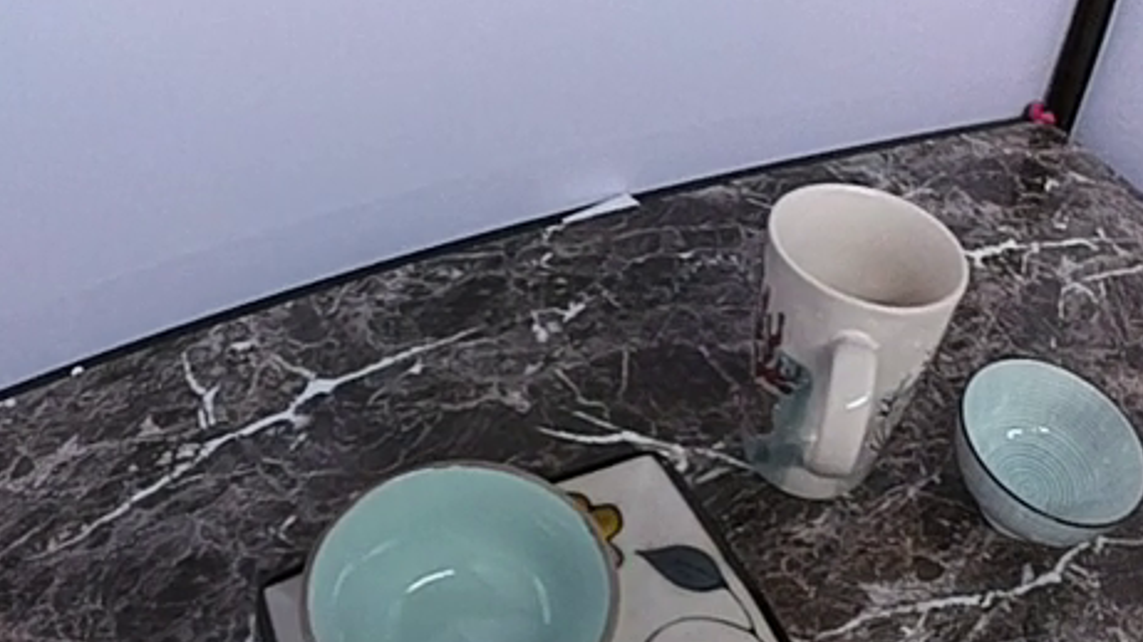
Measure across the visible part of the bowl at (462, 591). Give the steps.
True size ≈ 11.8 cm
Opposite edges: (303, 601), (616, 601)
Size in the image = 616 − 303 = 313 px
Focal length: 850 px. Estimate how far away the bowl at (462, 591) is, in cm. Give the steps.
Depth = focal length × true size ÷ size in the image = 850 × 11.8 ÷ 313 = 32.0 cm
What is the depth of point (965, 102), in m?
0.71
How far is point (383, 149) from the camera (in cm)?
52.3
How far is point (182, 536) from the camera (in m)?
0.42
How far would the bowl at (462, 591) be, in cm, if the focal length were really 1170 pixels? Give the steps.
Depth = focal length × true size ÷ size in the image = 1170 × 11.8 ÷ 313 = 44.1 cm
